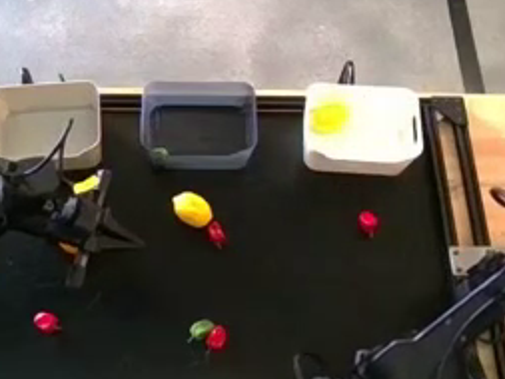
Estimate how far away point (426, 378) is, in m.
0.707
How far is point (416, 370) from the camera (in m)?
0.712
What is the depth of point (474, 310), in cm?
68.0
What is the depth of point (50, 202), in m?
0.927
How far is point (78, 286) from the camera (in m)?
0.900
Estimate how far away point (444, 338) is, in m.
0.699
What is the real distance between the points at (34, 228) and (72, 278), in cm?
9.2
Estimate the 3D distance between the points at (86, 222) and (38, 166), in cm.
10.0
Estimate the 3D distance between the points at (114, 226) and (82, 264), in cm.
7.9
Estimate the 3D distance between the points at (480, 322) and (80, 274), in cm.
51.4
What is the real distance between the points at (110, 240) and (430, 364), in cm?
46.5
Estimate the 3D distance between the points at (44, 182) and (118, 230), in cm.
15.0
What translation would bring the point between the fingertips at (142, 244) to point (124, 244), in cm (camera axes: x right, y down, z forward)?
-2.6, -0.1, -1.9
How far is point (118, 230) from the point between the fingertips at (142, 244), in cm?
4.5
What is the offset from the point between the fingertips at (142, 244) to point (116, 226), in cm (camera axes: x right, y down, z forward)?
-3.8, -2.8, -1.8
